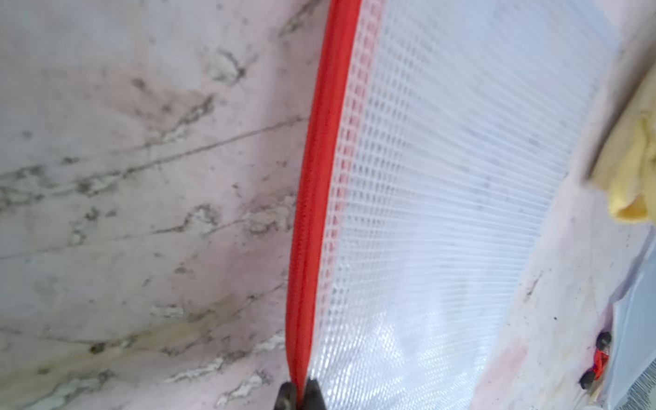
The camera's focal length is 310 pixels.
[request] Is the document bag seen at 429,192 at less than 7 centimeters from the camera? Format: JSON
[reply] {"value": false}
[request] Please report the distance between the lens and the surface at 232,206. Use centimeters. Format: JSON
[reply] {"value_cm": 8.6}
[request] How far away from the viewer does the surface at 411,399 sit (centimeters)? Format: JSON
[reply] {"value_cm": 15.3}
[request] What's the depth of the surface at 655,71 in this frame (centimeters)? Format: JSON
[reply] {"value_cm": 19.0}
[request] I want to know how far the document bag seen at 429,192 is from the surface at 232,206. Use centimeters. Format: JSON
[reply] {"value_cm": 6.8}
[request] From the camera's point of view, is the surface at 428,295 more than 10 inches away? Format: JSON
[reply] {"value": false}
